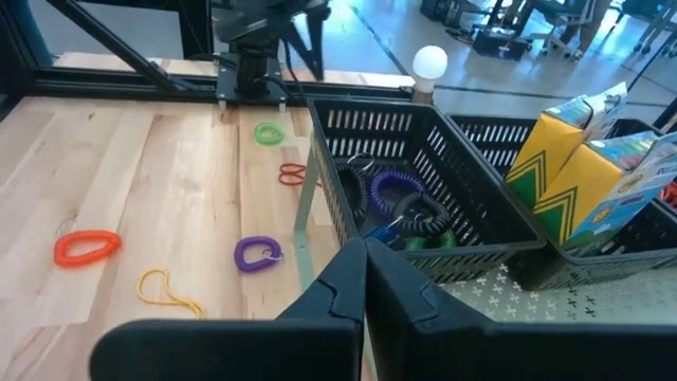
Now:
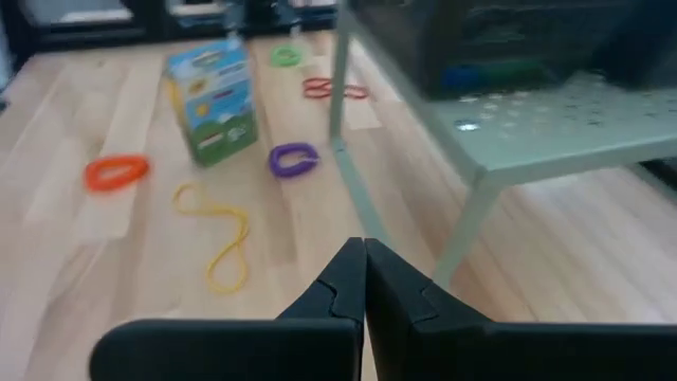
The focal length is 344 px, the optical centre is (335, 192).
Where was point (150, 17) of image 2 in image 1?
[145, 74]
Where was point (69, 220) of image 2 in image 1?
[31, 297]
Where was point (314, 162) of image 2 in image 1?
[276, 260]
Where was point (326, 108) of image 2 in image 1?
[296, 197]
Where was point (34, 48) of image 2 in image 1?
[25, 90]
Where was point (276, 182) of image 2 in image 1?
[238, 277]
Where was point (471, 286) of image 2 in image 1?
out of view
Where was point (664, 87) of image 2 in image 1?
[548, 290]
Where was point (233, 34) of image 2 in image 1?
[222, 103]
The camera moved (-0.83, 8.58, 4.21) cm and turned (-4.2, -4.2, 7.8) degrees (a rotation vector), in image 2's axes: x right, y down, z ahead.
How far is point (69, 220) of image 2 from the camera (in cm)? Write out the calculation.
Same point in image 1: (31, 297)
Lens distortion: small
With the camera's turn undone = (31, 297) rotated by (4.2, 4.2, -7.8) degrees = (93, 300)
Disparity in y = 300 - 220 = 80 px
Pixels from centre = 300 - 192 = 108 px
Depth = (focal length * move down - pixels from centre * move ahead) / disparity = (344 * 8.58 - 108 * 4.21) / 80 = (2951.52 - 454.68) / 80 = 2496.84 / 80 = 31.2 cm
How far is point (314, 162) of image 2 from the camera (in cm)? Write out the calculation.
Same point in image 1: (276, 260)
Lens distortion: small
With the camera's turn undone = (276, 260) rotated by (4.2, 4.2, -7.8) degrees = (310, 239)
Disparity in y = 239 - 162 = 77 px
Pixels from centre = 239 - 192 = 47 px
Depth = (focal length * move down - pixels from centre * move ahead) / disparity = (344 * 8.58 - 47 * 4.21) / 77 = (2951.52 - 197.87) / 77 = 2753.65 / 77 = 35.8 cm
